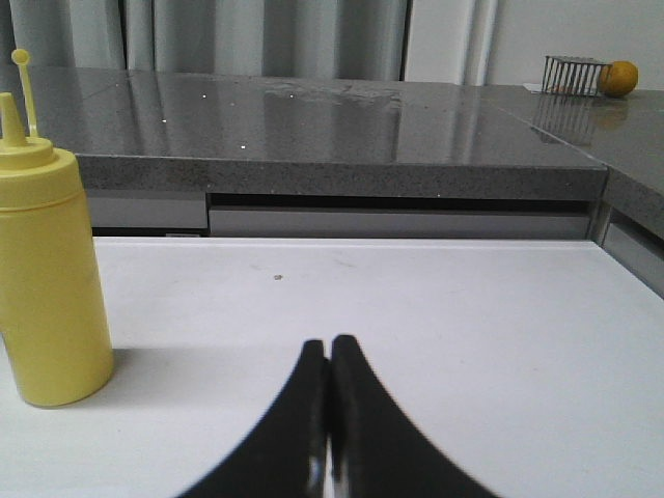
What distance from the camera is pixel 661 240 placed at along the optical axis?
0.54 metres

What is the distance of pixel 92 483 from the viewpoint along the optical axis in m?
0.29

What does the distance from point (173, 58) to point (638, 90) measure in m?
1.02

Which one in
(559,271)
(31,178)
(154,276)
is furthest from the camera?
(559,271)

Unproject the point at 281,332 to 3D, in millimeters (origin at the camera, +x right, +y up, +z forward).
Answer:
(-40, -80, 431)

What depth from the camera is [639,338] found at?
444mm

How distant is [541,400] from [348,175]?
0.974 ft

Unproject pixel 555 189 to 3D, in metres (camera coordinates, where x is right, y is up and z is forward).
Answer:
(0.256, 0.054, 0.582)

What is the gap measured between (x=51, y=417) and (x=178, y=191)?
277mm

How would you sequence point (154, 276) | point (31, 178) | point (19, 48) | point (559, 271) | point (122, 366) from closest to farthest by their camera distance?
point (31, 178) → point (122, 366) → point (154, 276) → point (559, 271) → point (19, 48)

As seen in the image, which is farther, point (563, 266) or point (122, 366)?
point (563, 266)

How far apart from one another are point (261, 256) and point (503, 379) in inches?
10.85

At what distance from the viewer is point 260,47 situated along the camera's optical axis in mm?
1081

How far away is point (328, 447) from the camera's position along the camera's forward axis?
0.10 meters

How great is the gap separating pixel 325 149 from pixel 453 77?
0.64 metres

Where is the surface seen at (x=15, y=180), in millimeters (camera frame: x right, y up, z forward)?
(-171, 31, 281)

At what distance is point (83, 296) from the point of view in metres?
0.33

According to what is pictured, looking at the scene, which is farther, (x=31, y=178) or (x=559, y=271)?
(x=559, y=271)

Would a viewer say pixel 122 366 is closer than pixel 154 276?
Yes

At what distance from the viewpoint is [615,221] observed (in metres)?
0.59

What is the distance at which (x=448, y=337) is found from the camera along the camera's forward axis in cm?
43.3

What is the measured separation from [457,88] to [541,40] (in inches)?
9.14

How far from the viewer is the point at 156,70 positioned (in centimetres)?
108.5
